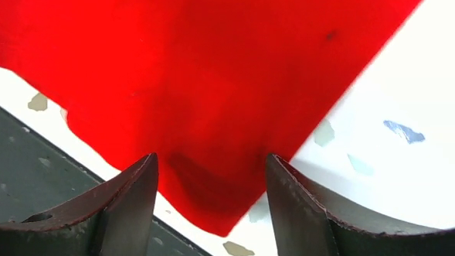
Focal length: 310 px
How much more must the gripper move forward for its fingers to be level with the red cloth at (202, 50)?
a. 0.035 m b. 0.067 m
a. 0.035 m
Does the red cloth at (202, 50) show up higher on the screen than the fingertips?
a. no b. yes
b. yes
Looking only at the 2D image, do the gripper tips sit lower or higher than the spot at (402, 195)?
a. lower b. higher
b. higher
